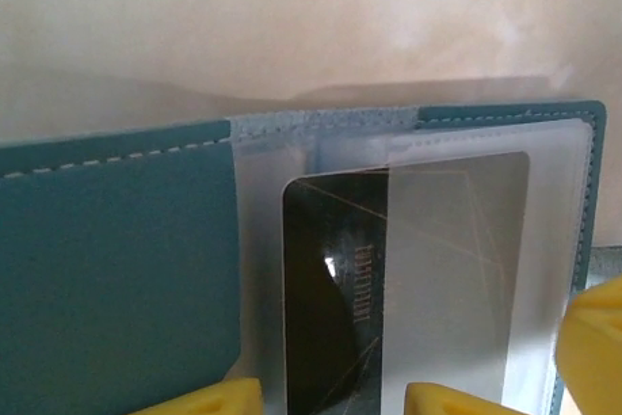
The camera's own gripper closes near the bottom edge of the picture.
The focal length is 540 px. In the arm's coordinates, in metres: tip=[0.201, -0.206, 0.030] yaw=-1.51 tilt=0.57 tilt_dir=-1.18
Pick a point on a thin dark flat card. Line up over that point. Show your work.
Thin dark flat card: at (334, 316)
Where the gripper would land: (329, 401)
Offset right in the picture ≈ 0.001 m
Offset up in the picture ≈ 0.017 m
Picture right, in the arm's axes = (cos(yaw), sin(yaw)) = (cos(-1.51), sin(-1.51)) = (0.061, -0.998)
Picture up, in the arm's axes = (-sin(yaw), cos(yaw)) = (0.998, 0.061)
Move = offset right × picture right + offset up × picture up = 0.001 × (0.061, -0.998) + 0.017 × (0.998, 0.061) = (0.017, 0.000) m
Goal = tip + move = (0.201, -0.206) + (0.017, 0.000) = (0.218, -0.206) m
Distance to move = √(0.017² + 0.000²) = 0.017 m
Lined up before the move (within 0.02 m)? 0.017 < 0.02, so yes
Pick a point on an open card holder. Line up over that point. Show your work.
Open card holder: at (69, 275)
Where the gripper would land: (329, 401)
Offset right in the picture ≈ -0.039 m
Offset up in the picture ≈ 0.033 m
Picture right, in the arm's axes = (cos(yaw), sin(yaw)) = (cos(-1.51), sin(-1.51)) = (0.061, -0.998)
Picture up, in the arm's axes = (-sin(yaw), cos(yaw)) = (0.998, 0.061)
Move = offset right × picture right + offset up × picture up = -0.039 × (0.061, -0.998) + 0.033 × (0.998, 0.061) = (0.031, 0.041) m
Goal = tip + move = (0.201, -0.206) + (0.031, 0.041) = (0.232, -0.165) m
Distance to move = √(0.031² + 0.041²) = 0.051 m
Lined up before the move (within 0.02 m)? 0.051 ≥ 0.02, so no
